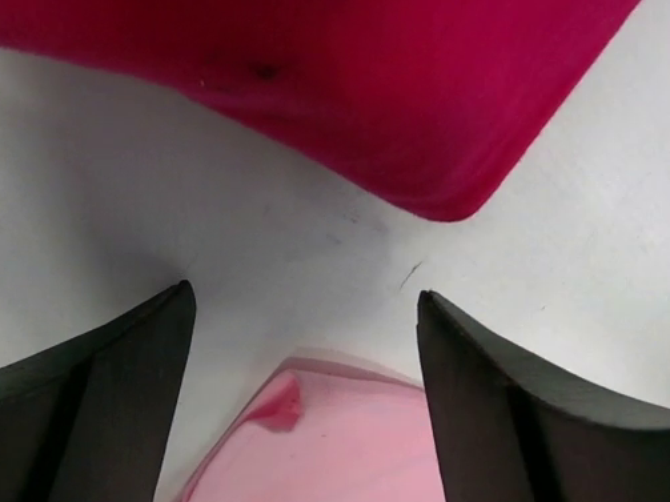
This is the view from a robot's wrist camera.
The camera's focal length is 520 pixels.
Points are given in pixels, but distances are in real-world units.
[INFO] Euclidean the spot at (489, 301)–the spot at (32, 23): 19 centimetres
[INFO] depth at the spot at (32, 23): 6 centimetres
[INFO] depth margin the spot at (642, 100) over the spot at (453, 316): 5 centimetres
